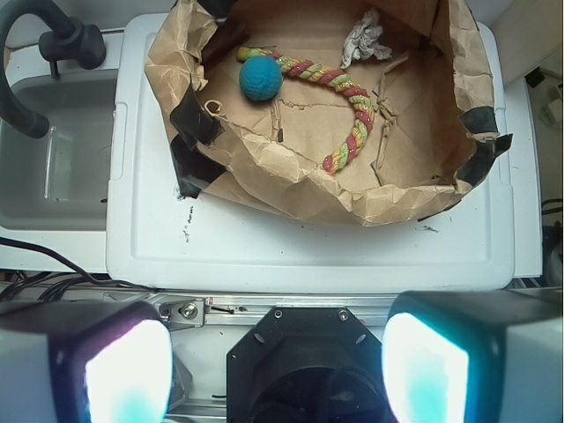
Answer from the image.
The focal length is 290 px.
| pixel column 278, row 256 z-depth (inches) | 11 |
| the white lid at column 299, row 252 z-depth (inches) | 11 |
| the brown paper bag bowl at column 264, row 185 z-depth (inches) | 8 |
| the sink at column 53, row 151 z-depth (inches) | 12 |
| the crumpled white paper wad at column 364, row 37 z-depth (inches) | 11 |
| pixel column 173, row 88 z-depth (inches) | 8 |
